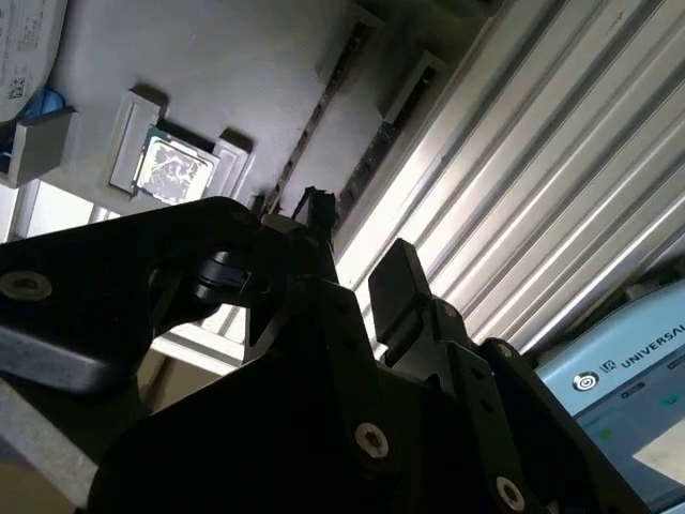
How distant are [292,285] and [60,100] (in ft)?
0.617

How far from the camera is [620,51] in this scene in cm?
21.4

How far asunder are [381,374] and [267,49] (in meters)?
0.175

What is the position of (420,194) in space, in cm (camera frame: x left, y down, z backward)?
(-4.7, -3.6, -25.0)

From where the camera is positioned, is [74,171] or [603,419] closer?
[74,171]

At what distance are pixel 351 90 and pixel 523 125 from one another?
0.098m

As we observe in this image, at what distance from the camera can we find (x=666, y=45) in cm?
21.3

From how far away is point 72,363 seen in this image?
0.201 feet

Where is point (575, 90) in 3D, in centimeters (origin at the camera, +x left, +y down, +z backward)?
(-12.4, -8.8, -22.3)

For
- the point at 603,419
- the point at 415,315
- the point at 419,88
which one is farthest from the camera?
the point at 603,419

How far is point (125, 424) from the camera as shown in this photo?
6.3 cm

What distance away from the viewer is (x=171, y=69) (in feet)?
0.675

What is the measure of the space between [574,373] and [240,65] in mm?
277

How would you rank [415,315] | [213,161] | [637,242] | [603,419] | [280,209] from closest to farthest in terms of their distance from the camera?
[415,315]
[213,161]
[280,209]
[637,242]
[603,419]

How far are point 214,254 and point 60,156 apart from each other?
0.609ft

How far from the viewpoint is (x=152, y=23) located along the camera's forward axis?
196 millimetres

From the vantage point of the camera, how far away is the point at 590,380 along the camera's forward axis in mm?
282

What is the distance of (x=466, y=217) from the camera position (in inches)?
10.17

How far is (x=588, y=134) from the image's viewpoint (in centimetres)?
23.4

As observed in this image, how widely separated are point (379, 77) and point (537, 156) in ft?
0.338

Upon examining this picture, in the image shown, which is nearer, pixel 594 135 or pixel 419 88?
pixel 419 88

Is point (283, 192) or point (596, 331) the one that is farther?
point (596, 331)

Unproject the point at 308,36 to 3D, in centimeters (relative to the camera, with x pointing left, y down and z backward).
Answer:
(1.6, -10.4, -20.0)
